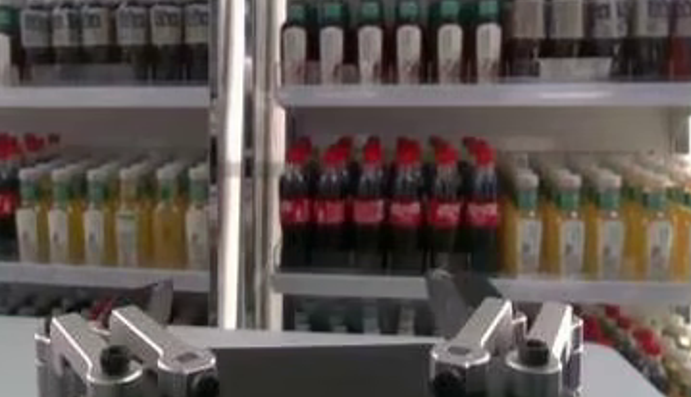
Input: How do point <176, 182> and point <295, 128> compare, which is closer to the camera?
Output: Point <176, 182>
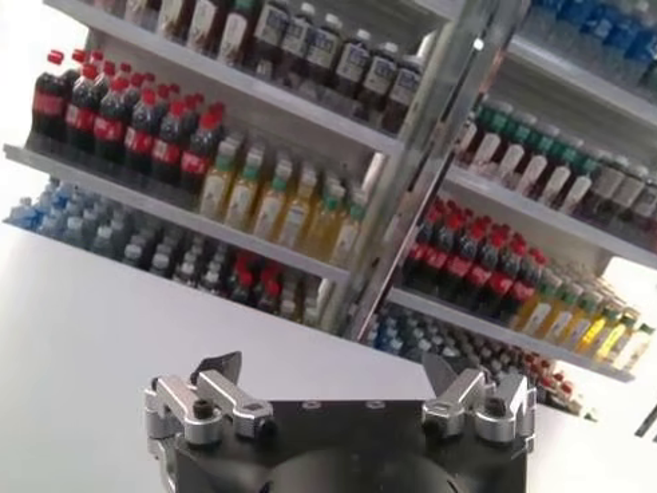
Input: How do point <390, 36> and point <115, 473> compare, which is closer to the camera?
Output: Point <115, 473>
